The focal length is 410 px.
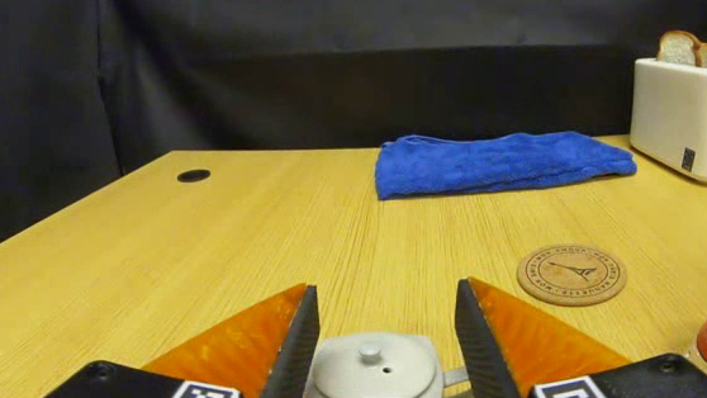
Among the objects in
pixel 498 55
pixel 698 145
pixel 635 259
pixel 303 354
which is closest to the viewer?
pixel 303 354

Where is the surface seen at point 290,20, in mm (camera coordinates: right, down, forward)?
(-108, -319, 579)

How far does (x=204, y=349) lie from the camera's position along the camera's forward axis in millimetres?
107

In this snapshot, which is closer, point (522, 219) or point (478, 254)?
point (478, 254)

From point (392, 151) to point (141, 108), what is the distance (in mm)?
557

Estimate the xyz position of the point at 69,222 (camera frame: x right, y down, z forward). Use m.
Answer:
(-0.342, 0.053, 0.396)

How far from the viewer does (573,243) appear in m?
0.302

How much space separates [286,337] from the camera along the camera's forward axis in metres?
0.118

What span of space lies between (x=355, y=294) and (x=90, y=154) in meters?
0.705

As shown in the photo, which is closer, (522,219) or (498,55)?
(522,219)

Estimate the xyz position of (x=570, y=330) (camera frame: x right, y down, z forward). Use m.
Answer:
(0.065, 0.050, 0.106)

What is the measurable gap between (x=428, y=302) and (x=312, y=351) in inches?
5.79

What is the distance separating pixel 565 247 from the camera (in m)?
0.295

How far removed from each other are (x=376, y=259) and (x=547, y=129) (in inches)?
15.65

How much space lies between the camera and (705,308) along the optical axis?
0.605ft

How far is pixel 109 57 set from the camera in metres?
0.686

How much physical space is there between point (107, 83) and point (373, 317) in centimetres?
77.4

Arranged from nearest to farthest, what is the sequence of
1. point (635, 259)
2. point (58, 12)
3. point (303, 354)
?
point (303, 354), point (635, 259), point (58, 12)

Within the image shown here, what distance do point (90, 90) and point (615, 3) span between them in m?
0.975

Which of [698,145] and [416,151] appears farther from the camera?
[416,151]

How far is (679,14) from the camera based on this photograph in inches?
15.55

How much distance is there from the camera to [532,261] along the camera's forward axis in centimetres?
28.7

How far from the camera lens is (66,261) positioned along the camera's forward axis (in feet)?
1.035
